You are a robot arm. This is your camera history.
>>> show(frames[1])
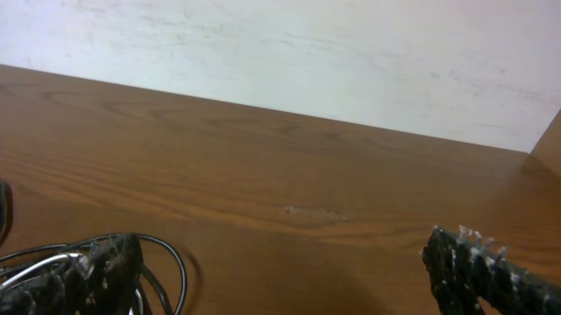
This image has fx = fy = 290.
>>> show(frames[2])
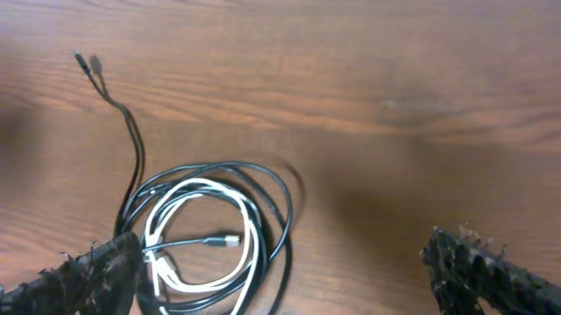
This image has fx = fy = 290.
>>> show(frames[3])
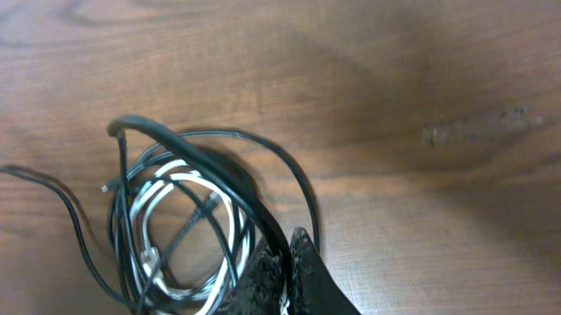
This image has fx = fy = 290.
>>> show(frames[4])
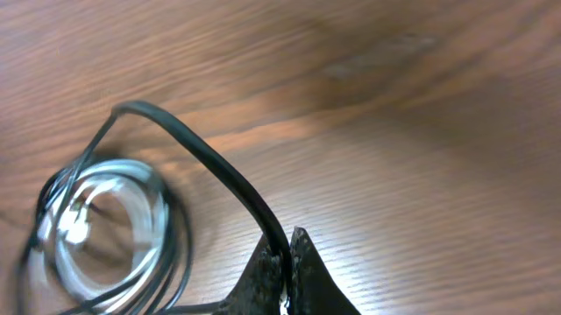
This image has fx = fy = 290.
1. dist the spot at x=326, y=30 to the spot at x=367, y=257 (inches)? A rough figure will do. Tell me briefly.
Roughly 7 inches.
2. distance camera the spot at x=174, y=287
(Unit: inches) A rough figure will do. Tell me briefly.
About 9 inches.
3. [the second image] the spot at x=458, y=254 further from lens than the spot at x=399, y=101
no
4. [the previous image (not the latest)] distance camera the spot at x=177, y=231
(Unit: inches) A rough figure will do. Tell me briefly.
Looks like 10 inches.
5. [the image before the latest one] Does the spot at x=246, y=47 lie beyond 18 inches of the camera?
no
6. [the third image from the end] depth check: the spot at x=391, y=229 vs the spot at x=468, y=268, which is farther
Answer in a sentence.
The spot at x=391, y=229 sits farther back.
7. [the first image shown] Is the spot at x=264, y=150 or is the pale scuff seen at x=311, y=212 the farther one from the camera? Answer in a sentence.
The spot at x=264, y=150 is deeper.
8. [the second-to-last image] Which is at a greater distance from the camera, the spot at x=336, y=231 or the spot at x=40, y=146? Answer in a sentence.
The spot at x=40, y=146 is the more distant one.
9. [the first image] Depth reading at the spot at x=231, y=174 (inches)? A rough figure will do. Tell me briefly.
Somewhere near 16 inches.
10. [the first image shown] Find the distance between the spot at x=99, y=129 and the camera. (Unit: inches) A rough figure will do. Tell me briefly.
17 inches.
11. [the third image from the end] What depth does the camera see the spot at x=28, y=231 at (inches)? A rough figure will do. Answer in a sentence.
The camera is 12 inches from the spot at x=28, y=231.
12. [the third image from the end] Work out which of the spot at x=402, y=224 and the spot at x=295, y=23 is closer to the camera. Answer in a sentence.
It looks like the spot at x=402, y=224 is nearer.
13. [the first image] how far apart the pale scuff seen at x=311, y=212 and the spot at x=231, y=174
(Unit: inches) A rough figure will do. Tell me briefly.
Best guess: 5 inches.
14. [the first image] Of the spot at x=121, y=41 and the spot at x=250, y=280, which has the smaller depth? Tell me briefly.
the spot at x=250, y=280
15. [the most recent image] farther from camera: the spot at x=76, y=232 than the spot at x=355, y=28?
yes
